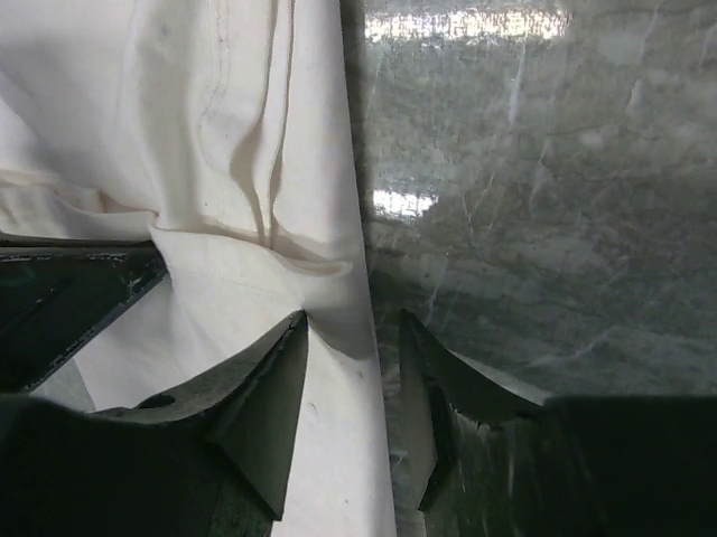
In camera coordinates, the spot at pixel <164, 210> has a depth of 0.164 metres.
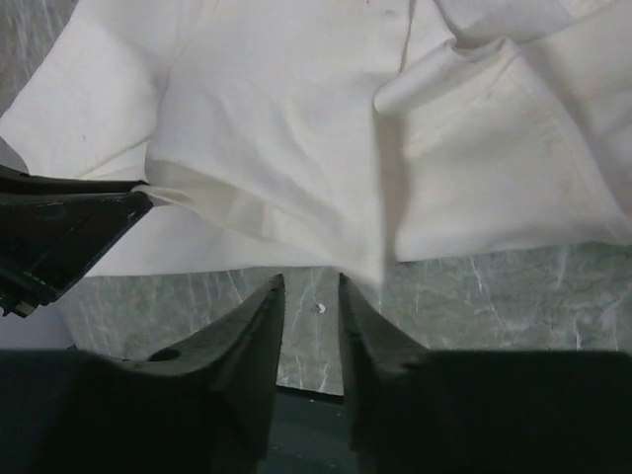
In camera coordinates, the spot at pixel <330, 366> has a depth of 0.289 metres.
